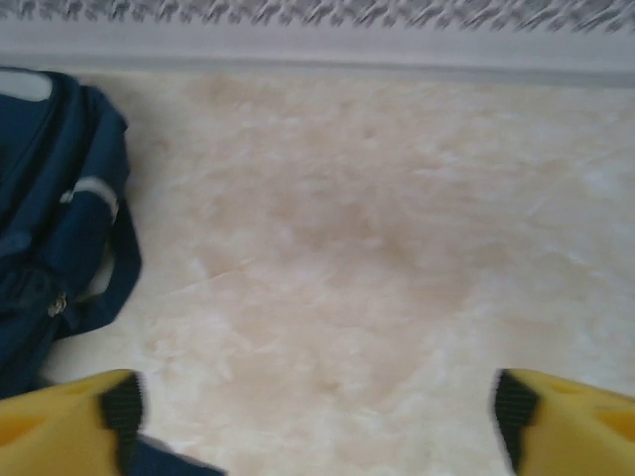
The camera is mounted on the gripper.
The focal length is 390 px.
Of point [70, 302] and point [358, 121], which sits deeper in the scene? point [358, 121]
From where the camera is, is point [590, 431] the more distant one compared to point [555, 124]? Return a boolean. false
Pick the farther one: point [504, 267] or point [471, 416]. point [504, 267]
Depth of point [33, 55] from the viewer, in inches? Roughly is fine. 20 inches
